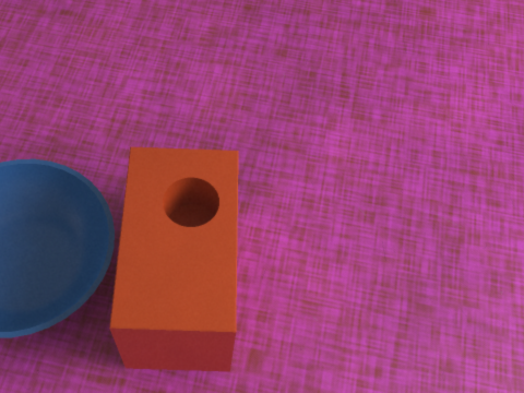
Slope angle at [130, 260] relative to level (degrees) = 0
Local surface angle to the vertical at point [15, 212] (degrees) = 58
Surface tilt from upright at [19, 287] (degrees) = 90
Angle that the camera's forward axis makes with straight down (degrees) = 30
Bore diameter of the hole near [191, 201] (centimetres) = 2.7
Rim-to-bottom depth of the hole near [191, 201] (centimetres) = 2.7
